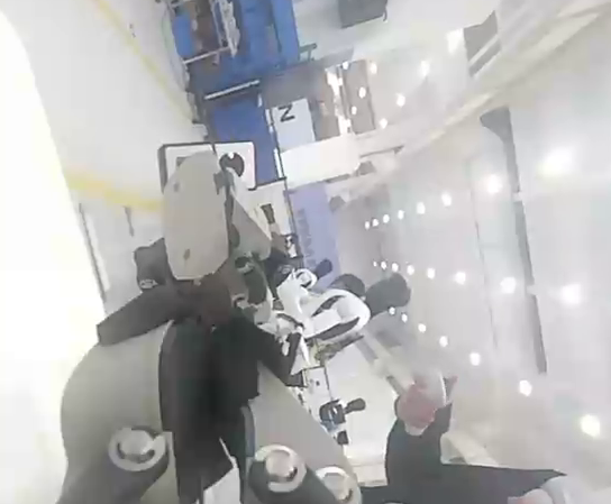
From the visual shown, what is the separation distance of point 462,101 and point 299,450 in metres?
6.876

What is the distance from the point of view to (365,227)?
6960 mm

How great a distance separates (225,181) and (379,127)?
6956 millimetres

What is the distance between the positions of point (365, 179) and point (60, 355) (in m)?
6.497

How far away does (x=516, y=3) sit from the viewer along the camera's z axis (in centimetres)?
568.3

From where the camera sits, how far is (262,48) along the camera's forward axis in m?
5.541

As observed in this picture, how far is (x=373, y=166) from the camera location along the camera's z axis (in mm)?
6907

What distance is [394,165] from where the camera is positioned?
22.766 ft

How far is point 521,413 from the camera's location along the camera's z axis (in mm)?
6170

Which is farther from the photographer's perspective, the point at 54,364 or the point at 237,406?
the point at 54,364

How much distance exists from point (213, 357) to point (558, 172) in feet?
20.313

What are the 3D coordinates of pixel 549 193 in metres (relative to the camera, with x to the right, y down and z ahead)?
(2.417, -0.493, 5.862)

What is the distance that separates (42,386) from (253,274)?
38.3 centimetres

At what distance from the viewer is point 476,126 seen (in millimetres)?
6758

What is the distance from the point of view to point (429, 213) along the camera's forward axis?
700.0cm

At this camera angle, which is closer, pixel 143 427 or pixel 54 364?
pixel 143 427

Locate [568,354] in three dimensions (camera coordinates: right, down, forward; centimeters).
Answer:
(267.7, 115.7, 568.3)

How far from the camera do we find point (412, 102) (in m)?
6.811

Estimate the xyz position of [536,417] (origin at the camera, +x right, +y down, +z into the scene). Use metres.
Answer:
(2.565, 1.962, 6.004)

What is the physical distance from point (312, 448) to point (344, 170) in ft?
22.154
